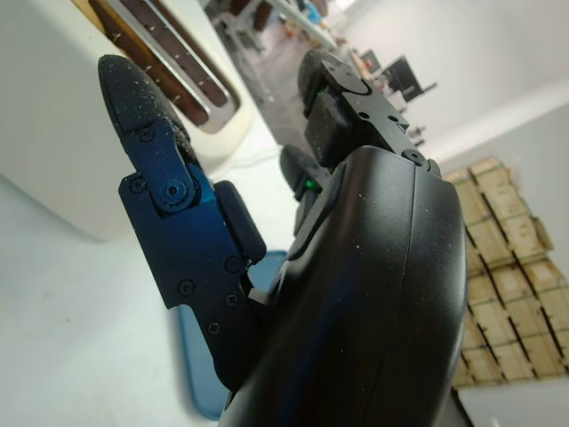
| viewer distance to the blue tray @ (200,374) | 0.9 feet. |
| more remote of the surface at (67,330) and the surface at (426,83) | The surface at (426,83). |
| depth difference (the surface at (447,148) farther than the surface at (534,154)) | 1.8 feet. |
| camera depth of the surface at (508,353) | 8.2 feet. |
